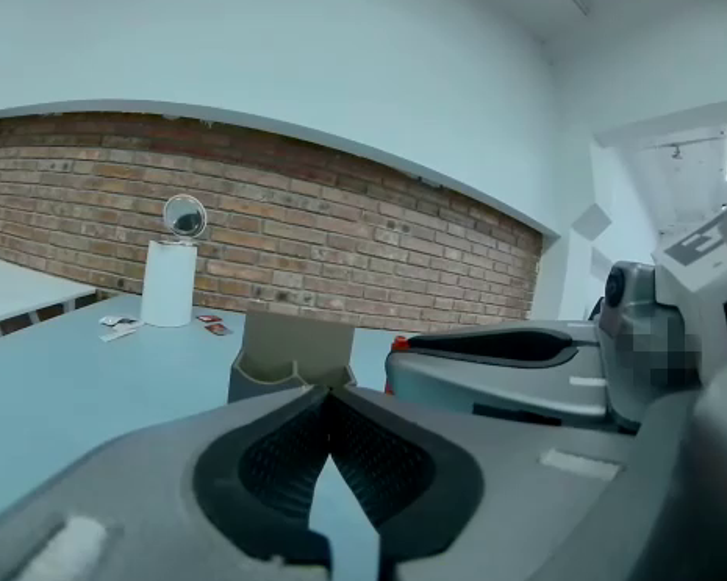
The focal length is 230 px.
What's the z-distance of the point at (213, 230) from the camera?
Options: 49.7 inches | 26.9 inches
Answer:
26.9 inches
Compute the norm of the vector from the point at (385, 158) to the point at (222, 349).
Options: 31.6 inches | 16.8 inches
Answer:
31.6 inches
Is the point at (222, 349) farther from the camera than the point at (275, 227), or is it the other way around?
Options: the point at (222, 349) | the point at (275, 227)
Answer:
the point at (275, 227)
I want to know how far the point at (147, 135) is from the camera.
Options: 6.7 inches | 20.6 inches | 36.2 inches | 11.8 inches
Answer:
20.6 inches
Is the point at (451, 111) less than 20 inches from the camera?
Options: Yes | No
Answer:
No
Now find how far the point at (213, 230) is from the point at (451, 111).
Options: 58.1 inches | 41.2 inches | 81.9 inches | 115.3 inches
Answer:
41.2 inches
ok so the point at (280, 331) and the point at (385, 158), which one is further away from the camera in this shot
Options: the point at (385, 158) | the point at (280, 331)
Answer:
the point at (385, 158)
